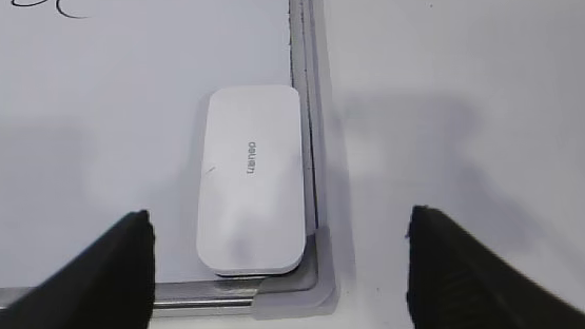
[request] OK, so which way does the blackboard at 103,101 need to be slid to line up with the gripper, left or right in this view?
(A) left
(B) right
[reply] (B)
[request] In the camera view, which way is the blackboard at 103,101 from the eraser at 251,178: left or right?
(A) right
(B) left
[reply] (B)
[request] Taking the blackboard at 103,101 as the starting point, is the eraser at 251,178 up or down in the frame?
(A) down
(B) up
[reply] (A)
